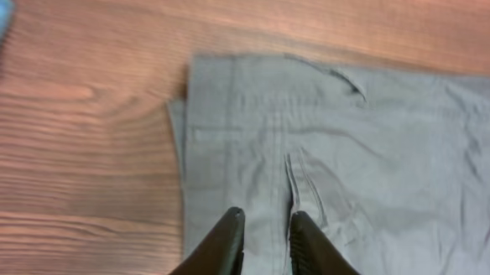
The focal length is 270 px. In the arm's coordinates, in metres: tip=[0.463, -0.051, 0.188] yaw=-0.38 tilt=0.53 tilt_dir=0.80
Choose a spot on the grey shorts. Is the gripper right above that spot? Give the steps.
Grey shorts: at (384, 149)
Spot straight below the gripper: (227, 162)
Error right in the picture ≈ 0.186 m
Error up in the picture ≈ 0.013 m
Picture right, in the arm's axes = (cos(yaw), sin(yaw)) = (cos(-0.38), sin(-0.38)) = (0.929, -0.371)
Picture up, in the arm's axes = (-sin(yaw), cos(yaw)) = (0.371, 0.929)
Move = error right × picture right + error up × picture up = 0.186 × (0.929, -0.371) + 0.013 × (0.371, 0.929) = (0.178, -0.057) m
Goal = tip + move = (0.463, -0.051) + (0.178, -0.057) = (0.641, -0.108) m
Distance to move = √(0.178² + (-0.057)²) = 0.187 m
Lined up (within 0.02 m)? 0.187 ≥ 0.02, so no
